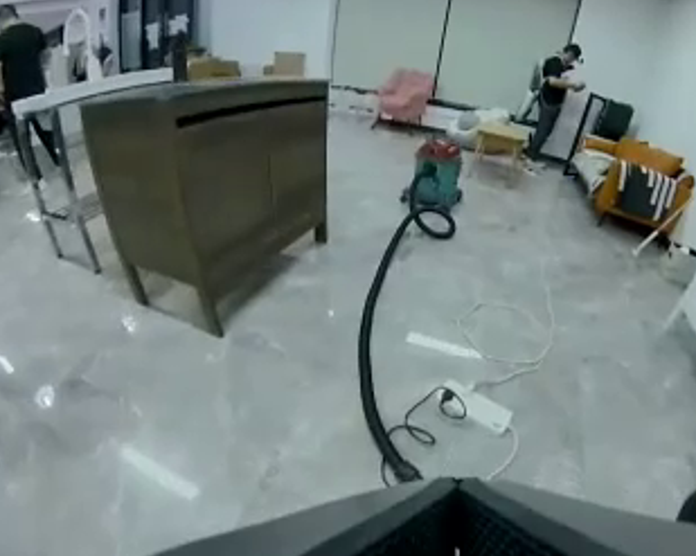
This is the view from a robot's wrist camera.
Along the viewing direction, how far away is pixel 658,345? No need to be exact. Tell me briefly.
3 ft.
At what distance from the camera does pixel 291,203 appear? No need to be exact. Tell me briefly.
About 5 ft.
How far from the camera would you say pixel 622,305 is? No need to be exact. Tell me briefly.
Roughly 4 ft.
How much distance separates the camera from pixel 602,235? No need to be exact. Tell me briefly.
7 ft from the camera.
